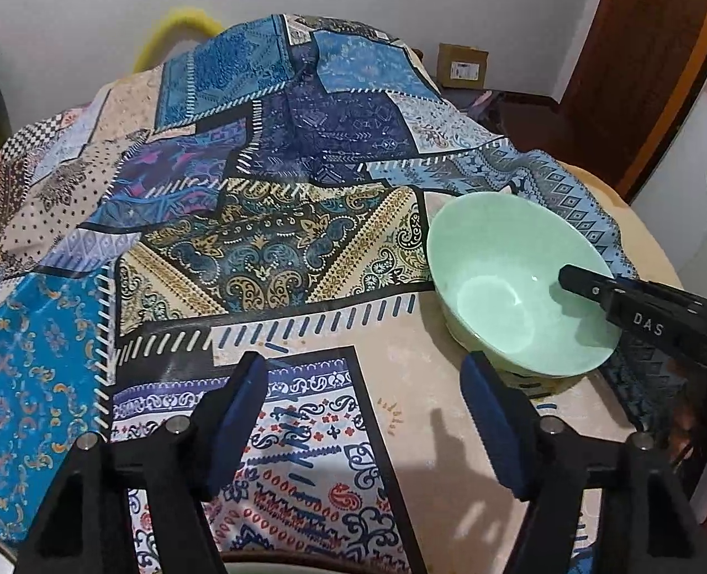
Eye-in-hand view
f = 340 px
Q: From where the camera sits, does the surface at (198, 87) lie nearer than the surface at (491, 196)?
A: no
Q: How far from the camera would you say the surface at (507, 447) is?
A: around 6.9 centimetres
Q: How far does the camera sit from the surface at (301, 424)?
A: around 17.2 centimetres
